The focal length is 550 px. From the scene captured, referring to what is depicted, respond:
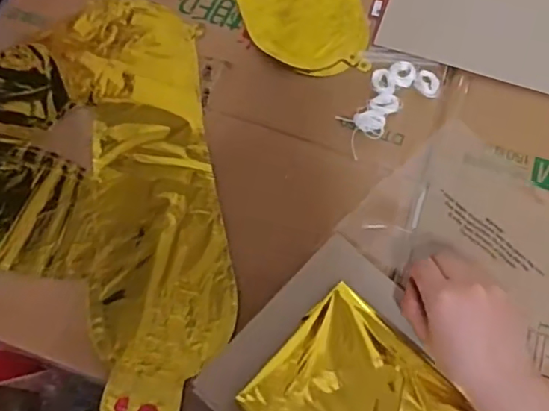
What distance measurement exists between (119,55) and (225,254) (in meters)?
0.244

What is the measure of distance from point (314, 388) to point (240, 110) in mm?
266

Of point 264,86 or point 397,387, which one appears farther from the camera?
point 264,86

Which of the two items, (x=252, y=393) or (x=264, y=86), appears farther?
(x=264, y=86)

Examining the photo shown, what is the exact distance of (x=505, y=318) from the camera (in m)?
0.372

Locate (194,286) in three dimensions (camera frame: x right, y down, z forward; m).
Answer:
(-0.063, 0.065, 0.467)

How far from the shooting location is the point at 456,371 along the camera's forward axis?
0.380 meters

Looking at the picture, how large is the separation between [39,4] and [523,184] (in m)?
0.541

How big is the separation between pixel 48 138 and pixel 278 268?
0.252 metres

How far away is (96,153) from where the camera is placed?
20.68 inches

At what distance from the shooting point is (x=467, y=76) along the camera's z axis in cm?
53.6

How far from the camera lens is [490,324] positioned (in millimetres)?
367

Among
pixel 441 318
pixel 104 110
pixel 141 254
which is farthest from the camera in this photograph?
pixel 104 110

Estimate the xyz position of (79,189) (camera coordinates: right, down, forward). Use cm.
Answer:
(-17.0, -1.6, 51.2)

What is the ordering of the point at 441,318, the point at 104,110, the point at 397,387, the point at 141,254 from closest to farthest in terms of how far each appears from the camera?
1. the point at 441,318
2. the point at 397,387
3. the point at 141,254
4. the point at 104,110

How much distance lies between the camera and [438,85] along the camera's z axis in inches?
20.69

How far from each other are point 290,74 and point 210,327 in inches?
10.27

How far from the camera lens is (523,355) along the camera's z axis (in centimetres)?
38.0

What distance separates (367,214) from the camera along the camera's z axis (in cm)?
48.3

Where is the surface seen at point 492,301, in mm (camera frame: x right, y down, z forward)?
(151, 66, 368)

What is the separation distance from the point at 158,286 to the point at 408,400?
21.8cm

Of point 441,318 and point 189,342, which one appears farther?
point 189,342

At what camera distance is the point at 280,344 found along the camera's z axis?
0.421 m
